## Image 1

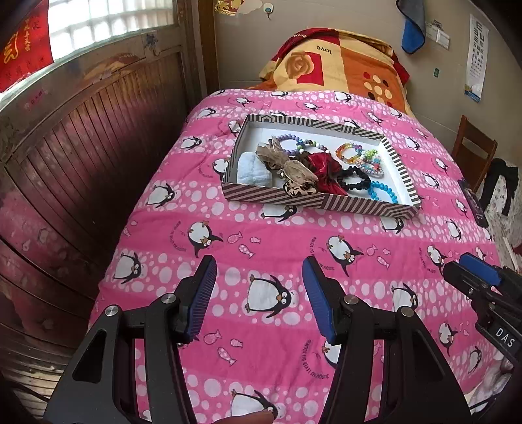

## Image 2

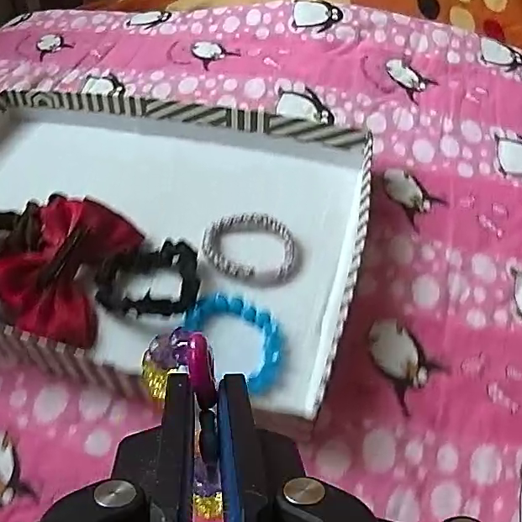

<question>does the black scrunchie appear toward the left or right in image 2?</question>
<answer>left</answer>
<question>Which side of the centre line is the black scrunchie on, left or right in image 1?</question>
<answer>right</answer>
